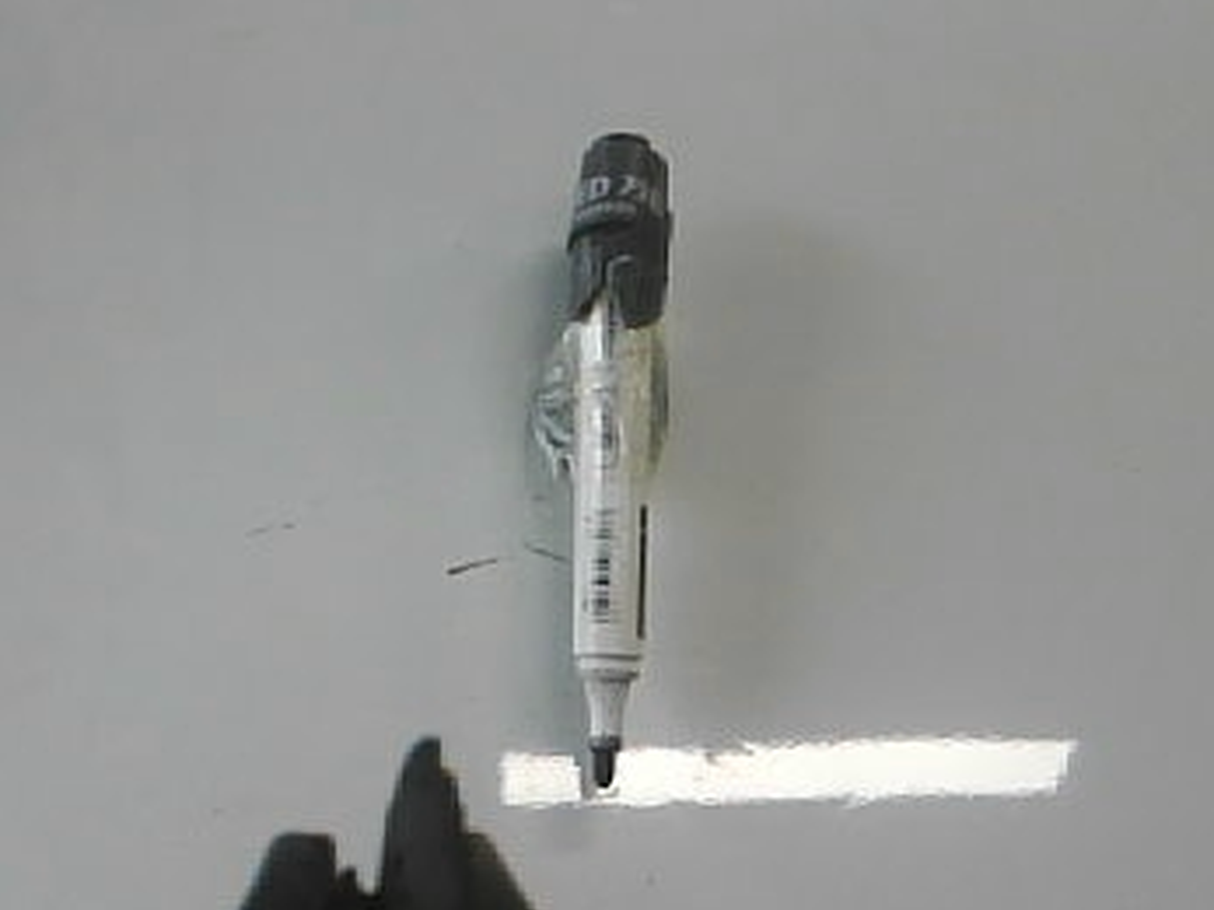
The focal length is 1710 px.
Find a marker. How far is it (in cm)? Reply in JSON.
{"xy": [620, 218], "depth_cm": 35.9}
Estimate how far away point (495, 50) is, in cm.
40.2
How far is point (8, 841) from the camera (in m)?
0.365
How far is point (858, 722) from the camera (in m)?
0.370
